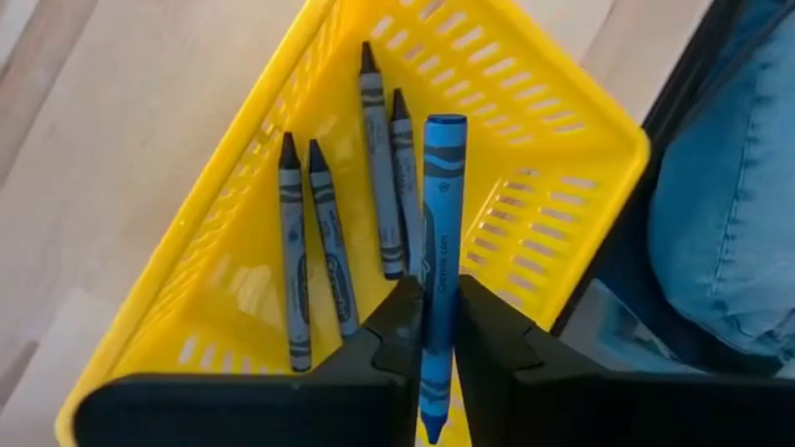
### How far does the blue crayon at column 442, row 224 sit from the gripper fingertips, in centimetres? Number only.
3

